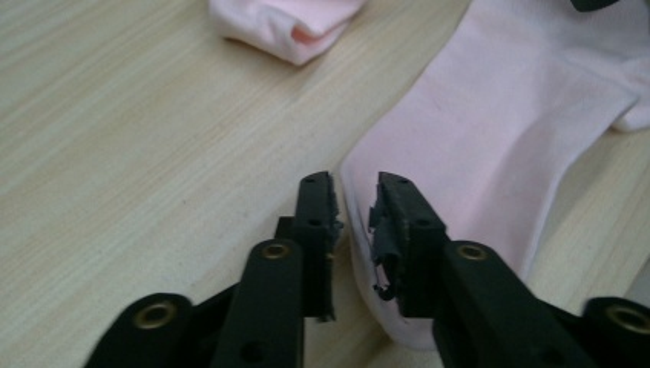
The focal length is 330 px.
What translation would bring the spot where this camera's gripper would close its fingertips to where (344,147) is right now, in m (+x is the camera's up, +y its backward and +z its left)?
(0.022, -0.021, 0.002)

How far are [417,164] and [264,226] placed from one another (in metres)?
0.06

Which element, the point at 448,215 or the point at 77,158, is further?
the point at 77,158

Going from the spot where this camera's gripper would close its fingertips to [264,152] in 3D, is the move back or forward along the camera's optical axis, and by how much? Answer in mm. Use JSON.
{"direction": "forward", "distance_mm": 21}

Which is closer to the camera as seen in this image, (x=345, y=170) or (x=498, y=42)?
(x=345, y=170)

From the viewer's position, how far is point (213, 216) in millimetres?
125

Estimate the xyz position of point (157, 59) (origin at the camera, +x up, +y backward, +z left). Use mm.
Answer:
(59, -156, 80)

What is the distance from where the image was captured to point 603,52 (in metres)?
0.14

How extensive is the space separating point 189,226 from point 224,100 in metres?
0.06

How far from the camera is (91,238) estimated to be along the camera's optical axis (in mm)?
123

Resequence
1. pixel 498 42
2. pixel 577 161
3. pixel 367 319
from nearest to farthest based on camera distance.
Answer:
1. pixel 367 319
2. pixel 577 161
3. pixel 498 42

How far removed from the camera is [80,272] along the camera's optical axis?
0.387 feet

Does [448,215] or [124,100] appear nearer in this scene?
[448,215]

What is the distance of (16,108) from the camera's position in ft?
0.48

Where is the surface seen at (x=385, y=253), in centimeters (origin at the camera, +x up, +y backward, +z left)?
(-1.7, -8.0, -1.4)

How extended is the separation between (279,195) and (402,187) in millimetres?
54

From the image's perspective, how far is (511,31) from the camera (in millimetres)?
151

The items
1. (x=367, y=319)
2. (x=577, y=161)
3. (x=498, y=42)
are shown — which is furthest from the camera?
(x=498, y=42)

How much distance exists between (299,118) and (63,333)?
11.3 cm

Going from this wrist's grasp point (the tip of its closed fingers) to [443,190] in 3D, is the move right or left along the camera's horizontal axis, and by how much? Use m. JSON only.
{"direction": "right", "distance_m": 0.034}

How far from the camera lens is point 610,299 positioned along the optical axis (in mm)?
60

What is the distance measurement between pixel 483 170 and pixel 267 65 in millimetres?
104

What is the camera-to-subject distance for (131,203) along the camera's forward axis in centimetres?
12.8

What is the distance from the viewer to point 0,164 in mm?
136

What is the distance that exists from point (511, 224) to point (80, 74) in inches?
7.66

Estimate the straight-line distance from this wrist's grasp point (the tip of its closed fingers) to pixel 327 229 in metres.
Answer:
0.04

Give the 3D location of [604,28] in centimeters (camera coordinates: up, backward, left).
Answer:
(7.1, -15.1, -12.7)
